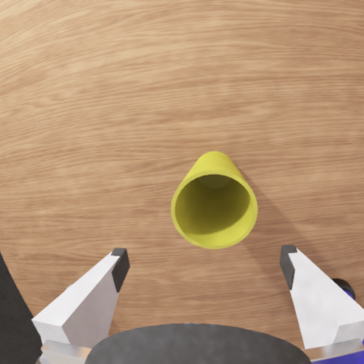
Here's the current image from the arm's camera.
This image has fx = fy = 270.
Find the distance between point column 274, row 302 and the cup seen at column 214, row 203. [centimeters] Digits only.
20.7
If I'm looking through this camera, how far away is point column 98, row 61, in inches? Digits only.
11.2
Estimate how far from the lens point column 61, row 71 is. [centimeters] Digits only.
29.2
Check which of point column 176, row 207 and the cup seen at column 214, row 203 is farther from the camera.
cup seen at column 214, row 203
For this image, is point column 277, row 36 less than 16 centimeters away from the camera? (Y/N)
N.
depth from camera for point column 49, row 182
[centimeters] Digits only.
34.0
